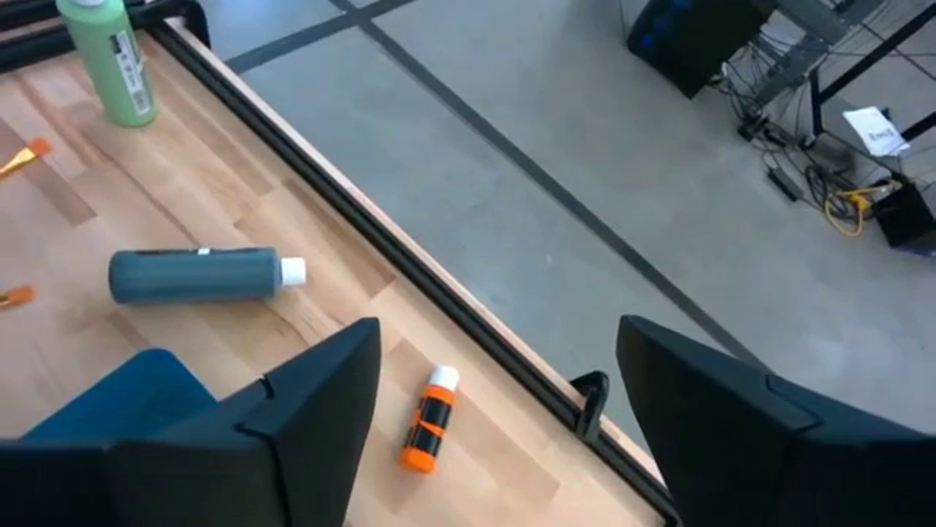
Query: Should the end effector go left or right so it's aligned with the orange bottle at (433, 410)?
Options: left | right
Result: left
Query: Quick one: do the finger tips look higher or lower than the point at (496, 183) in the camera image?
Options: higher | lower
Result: lower
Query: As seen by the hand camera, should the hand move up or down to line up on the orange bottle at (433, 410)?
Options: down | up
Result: down
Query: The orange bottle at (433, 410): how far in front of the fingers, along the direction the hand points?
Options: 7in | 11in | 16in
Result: 11in
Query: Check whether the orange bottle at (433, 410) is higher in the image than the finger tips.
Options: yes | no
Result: no
